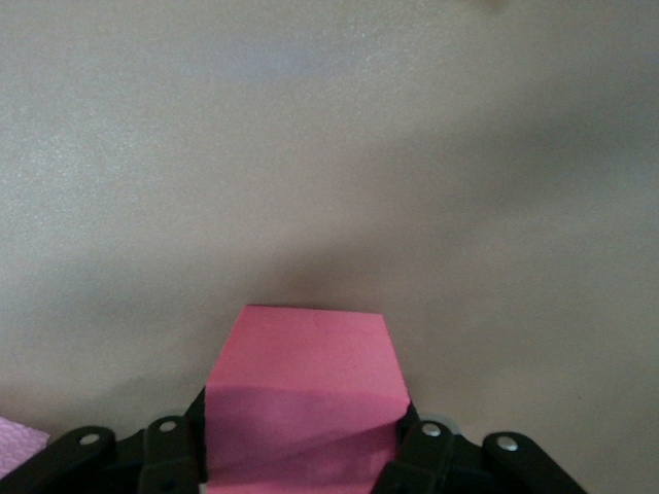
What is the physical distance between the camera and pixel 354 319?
0.540ft

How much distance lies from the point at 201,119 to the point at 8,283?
0.106 metres

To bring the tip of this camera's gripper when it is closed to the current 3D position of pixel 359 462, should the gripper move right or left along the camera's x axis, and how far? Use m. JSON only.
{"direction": "right", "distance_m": 0.019}

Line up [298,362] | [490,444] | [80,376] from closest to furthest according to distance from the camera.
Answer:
[490,444]
[298,362]
[80,376]

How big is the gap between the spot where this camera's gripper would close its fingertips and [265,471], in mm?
47

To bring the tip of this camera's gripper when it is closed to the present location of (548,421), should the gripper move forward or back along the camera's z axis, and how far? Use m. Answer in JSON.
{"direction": "forward", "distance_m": 0.024}

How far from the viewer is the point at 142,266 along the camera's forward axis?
0.164 metres

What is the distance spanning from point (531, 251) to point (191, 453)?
14.8cm

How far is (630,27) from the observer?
0.492 ft

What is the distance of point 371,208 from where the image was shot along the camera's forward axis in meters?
0.162

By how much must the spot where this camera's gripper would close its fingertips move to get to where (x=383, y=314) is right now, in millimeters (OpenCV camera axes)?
(32, -35, 8)

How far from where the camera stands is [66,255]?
162 millimetres

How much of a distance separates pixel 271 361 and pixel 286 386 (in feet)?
0.045

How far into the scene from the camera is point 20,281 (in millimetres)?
163

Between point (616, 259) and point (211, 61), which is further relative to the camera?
point (616, 259)

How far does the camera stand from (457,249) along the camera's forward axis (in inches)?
6.58

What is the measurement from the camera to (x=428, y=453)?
10.2 centimetres

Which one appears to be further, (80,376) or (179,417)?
(80,376)

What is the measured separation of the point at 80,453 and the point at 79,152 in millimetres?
109

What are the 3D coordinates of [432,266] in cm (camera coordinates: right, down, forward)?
(4.2, 0.6, 16.8)

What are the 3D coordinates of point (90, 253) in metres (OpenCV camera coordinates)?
(-0.099, 0.001, 0.162)

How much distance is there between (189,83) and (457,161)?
107 millimetres

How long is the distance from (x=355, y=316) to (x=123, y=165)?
110mm

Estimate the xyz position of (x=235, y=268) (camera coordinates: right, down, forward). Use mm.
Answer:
(-40, 7, 165)

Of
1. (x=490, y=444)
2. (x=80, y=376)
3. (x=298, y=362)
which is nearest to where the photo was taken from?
(x=490, y=444)

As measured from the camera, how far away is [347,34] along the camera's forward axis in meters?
0.147

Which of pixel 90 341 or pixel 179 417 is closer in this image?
pixel 179 417
